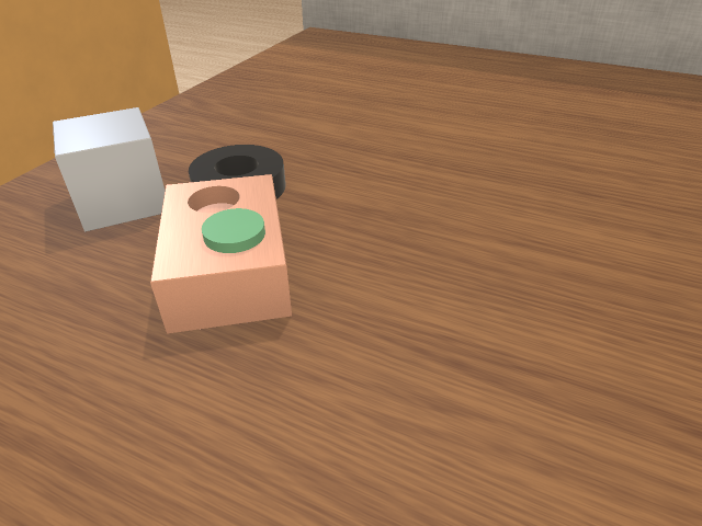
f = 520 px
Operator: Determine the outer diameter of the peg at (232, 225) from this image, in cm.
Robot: 3.4 centimeters
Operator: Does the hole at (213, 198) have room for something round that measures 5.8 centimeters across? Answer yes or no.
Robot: no
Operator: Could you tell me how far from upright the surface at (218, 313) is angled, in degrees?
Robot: 0 degrees
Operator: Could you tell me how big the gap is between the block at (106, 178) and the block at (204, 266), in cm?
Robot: 2.7 centimeters
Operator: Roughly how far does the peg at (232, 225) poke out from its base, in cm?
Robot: 0.6 centimeters
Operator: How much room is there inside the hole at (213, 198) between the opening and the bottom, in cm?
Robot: 1.3 centimeters
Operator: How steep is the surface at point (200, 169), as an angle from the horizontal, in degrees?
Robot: 0 degrees
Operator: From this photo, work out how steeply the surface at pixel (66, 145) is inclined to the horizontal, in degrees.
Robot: 0 degrees
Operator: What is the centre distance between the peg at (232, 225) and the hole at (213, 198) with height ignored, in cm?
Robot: 4.2 centimeters
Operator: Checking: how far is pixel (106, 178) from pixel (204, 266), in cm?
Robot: 12.6 centimeters
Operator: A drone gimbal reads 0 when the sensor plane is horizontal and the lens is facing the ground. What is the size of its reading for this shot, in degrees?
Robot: 51 degrees
